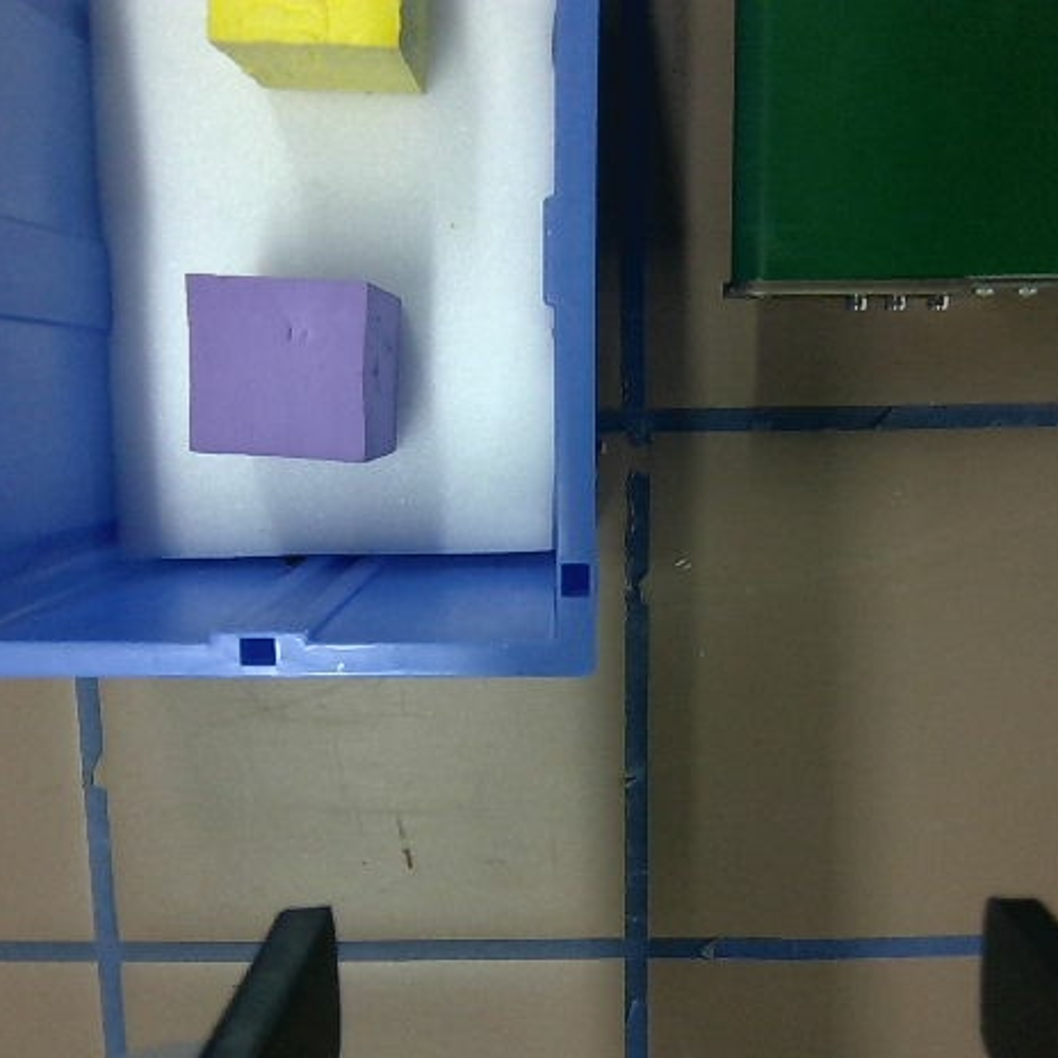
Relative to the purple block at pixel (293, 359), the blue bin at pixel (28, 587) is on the left in the image.
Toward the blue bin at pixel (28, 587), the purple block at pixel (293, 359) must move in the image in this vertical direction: down.
